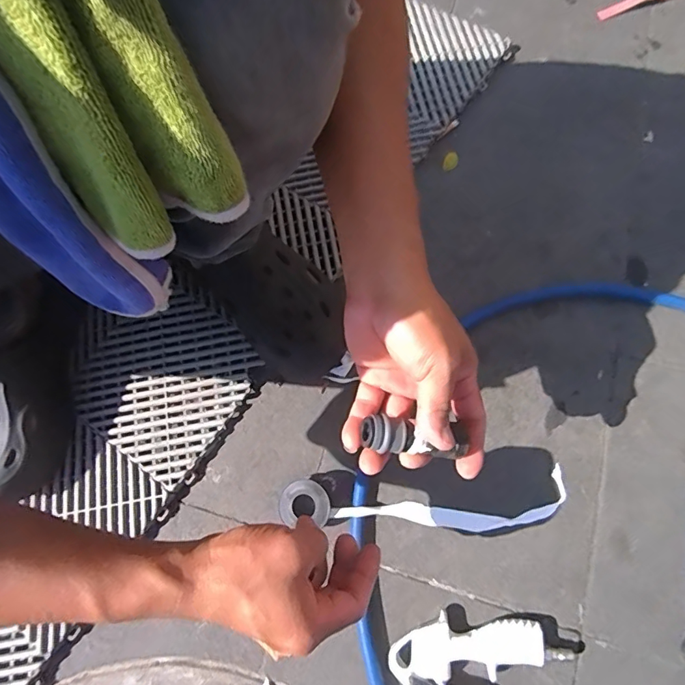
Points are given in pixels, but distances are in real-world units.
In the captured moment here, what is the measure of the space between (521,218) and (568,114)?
0.213m

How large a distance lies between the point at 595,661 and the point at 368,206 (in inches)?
19.65

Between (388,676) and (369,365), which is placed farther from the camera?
(388,676)

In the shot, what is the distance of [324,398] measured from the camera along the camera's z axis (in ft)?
1.848

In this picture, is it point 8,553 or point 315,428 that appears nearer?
point 8,553

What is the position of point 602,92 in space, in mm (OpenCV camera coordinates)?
(388, -373, 685)

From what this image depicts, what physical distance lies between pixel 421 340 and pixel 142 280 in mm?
171

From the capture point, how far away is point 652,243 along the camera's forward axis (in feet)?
1.957

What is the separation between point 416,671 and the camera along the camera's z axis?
452mm

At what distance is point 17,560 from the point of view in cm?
26.5

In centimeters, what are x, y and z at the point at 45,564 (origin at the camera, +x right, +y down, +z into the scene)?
(-17.4, 13.0, 26.8)

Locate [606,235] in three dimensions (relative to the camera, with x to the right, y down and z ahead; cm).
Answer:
(34.7, -14.1, 60.4)

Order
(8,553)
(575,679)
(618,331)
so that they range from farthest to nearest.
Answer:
(618,331) → (575,679) → (8,553)

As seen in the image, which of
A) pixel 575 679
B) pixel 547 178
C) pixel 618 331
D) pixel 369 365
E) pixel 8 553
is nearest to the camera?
pixel 8 553

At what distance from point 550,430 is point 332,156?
0.394 meters

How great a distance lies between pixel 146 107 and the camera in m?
0.156

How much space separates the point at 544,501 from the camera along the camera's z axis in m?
0.506

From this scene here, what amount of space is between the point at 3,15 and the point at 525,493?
1.802 feet

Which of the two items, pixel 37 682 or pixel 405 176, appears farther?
pixel 37 682

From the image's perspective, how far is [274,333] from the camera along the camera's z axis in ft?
1.673

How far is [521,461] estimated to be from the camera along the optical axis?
0.520m

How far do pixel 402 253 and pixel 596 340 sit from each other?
362 mm

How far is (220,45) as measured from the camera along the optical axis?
14.5cm
